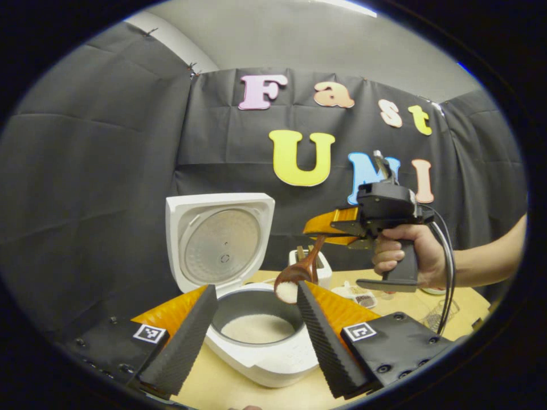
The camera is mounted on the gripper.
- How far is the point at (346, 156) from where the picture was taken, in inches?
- 36.5 in.
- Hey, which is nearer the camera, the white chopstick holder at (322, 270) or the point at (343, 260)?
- The white chopstick holder at (322, 270).
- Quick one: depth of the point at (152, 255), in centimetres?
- 70.6 cm.
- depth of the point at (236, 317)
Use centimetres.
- 40.9 cm.
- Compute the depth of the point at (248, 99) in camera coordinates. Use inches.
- 36.1 in.
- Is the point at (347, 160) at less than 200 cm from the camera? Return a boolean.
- True
